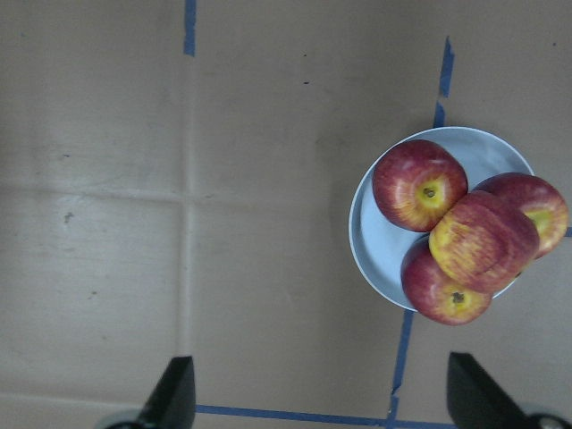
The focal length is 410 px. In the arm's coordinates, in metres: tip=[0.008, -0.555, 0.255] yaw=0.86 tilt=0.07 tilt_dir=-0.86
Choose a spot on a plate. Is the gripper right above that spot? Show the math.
Plate: at (380, 243)
Where the gripper would land: (303, 231)
Offset right in the image ≈ 0.076 m
Offset up in the image ≈ -0.013 m
Image right, in the arm's axes = (cos(yaw), sin(yaw)) = (cos(0.86), sin(0.86)) = (0.652, 0.758)
Image up, in the arm's axes = (-sin(yaw), cos(yaw)) = (-0.758, 0.652)
Move = offset right * image right + offset up * image up = 0.076 * (0.652, 0.758) + (-0.013) * (-0.758, 0.652) = (0.059, 0.049) m
Goal = tip + move = (0.008, -0.555) + (0.059, 0.049) = (0.067, -0.506) m
Distance to move = sqrt(0.059^2 + 0.049^2) = 0.077 m
Lined up (within 0.02 m)? 0.077 >= 0.02, so no
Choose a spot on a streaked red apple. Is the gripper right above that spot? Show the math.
Streaked red apple: at (433, 294)
Where the gripper would land: (303, 231)
Offset right in the image ≈ 0.111 m
Offset up in the image ≈ -0.045 m
Image right, in the arm's axes = (cos(yaw), sin(yaw)) = (cos(0.86), sin(0.86)) = (0.652, 0.758)
Image up, in the arm's axes = (-sin(yaw), cos(yaw)) = (-0.758, 0.652)
Move = offset right * image right + offset up * image up = 0.111 * (0.652, 0.758) + (-0.045) * (-0.758, 0.652) = (0.106, 0.055) m
Goal = tip + move = (0.008, -0.555) + (0.106, 0.055) = (0.114, -0.500) m
Distance to move = sqrt(0.106^2 + 0.055^2) = 0.119 m
Lined up (within 0.02 m)? 0.119 >= 0.02, so no
